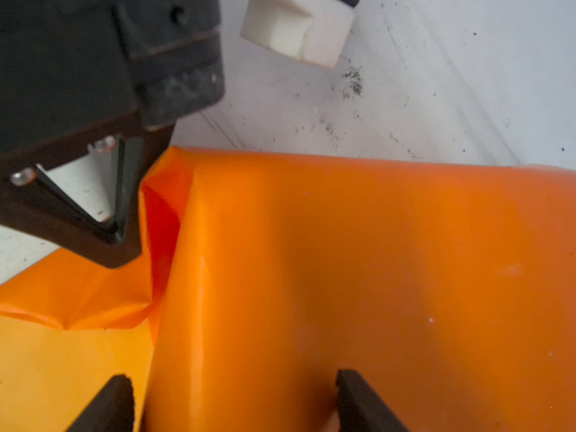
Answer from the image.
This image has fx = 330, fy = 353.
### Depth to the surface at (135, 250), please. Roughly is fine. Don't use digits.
Twelve centimetres

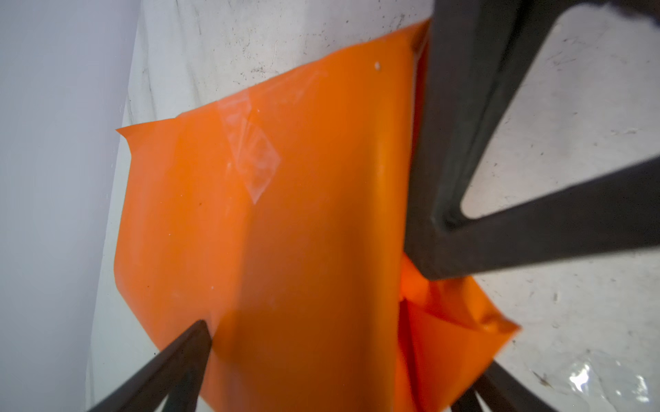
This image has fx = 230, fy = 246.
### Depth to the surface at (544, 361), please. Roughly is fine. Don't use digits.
Eleven centimetres

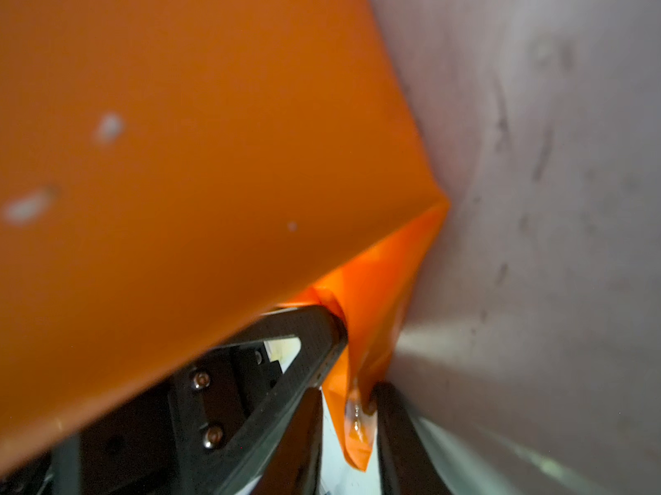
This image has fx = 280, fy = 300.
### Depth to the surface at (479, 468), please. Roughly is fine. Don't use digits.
Six centimetres

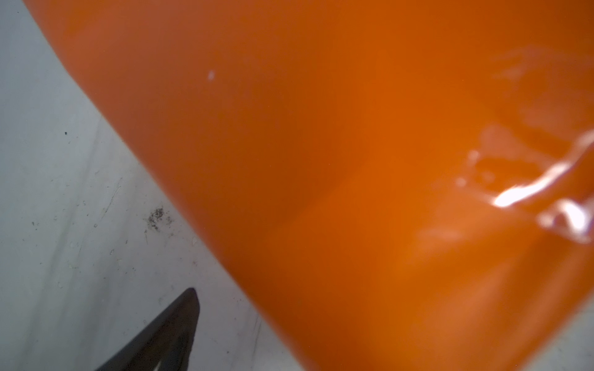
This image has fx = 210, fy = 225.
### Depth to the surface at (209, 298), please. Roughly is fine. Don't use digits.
Fourteen centimetres

